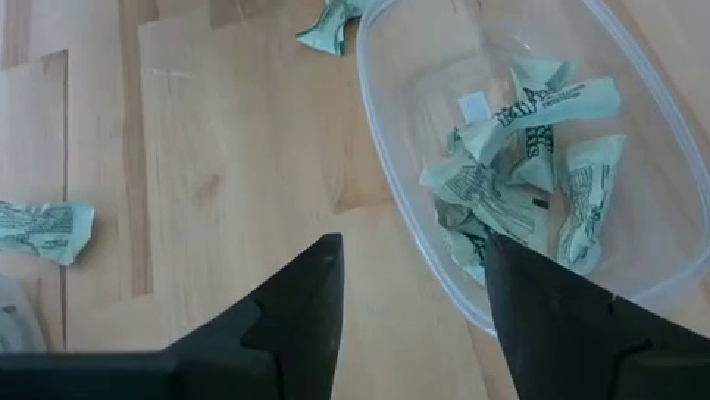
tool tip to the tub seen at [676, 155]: 15.0 centimeters
